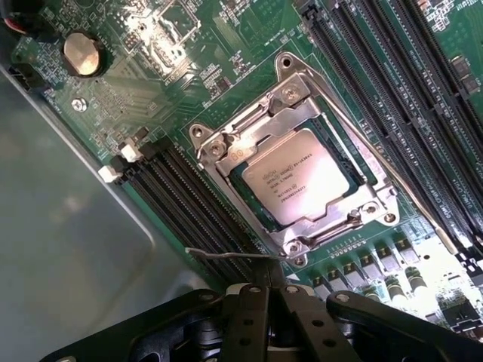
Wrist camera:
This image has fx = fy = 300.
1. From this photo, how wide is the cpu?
4.2 cm wide.
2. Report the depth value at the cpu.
Roughly 14.7 cm.
